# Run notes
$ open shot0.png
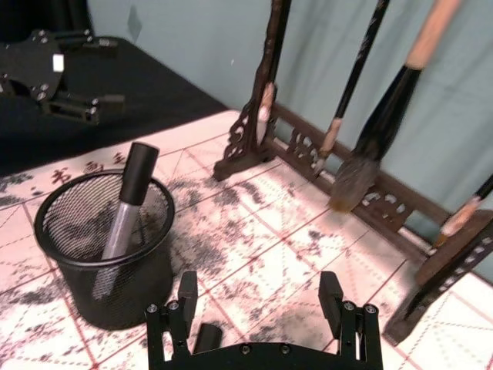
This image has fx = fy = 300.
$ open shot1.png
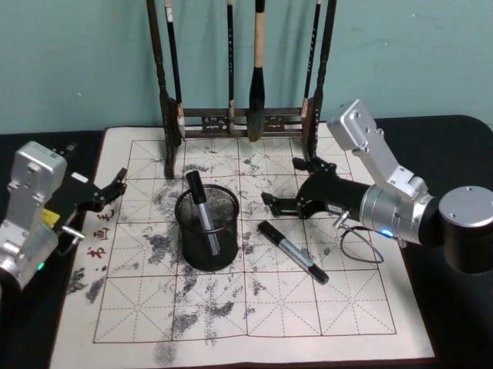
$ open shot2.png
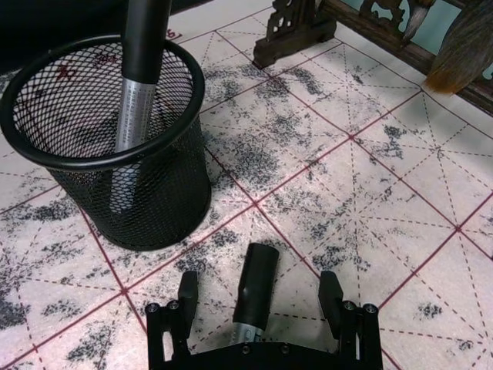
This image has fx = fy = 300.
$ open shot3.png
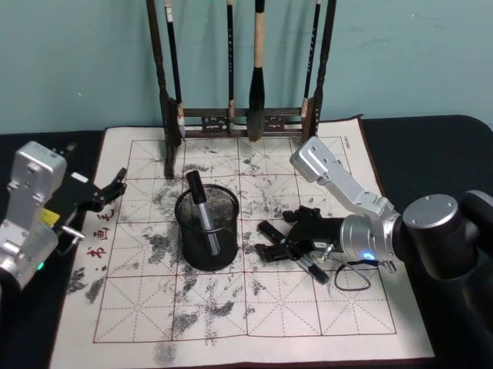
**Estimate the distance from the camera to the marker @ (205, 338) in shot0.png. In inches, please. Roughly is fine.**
9

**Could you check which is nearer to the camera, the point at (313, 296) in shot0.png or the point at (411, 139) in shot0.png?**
point at (313, 296) in shot0.png

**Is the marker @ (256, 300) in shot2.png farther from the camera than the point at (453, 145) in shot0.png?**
no

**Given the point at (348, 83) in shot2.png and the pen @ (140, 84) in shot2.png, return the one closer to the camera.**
pen @ (140, 84) in shot2.png

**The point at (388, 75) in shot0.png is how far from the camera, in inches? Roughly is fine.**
13

